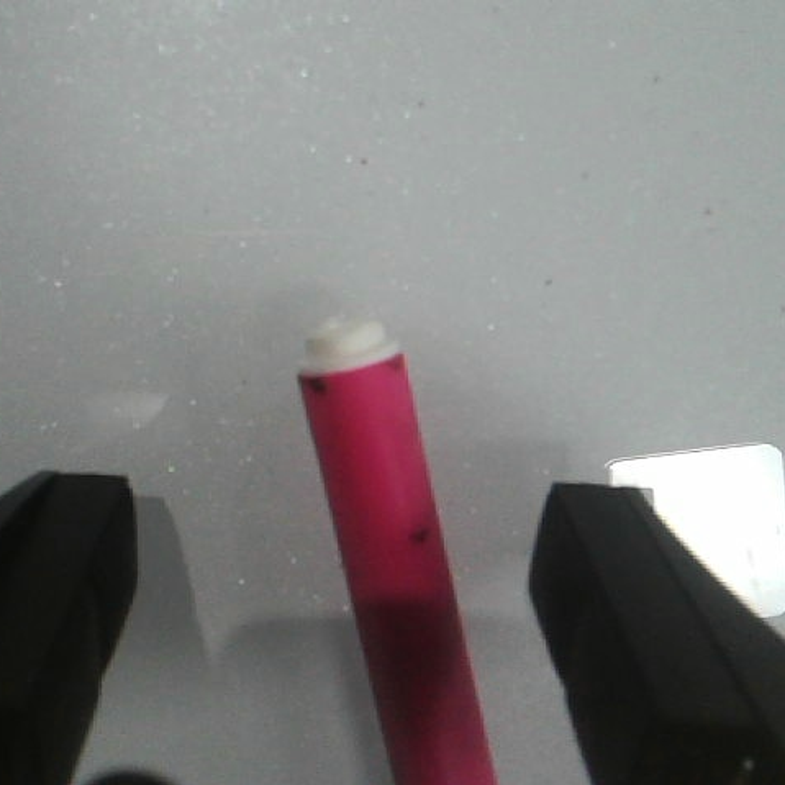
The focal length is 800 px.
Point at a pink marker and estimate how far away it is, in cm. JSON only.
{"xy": [387, 549], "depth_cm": 11.6}
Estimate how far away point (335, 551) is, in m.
0.130
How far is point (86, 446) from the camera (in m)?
0.128
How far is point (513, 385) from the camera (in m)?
0.128
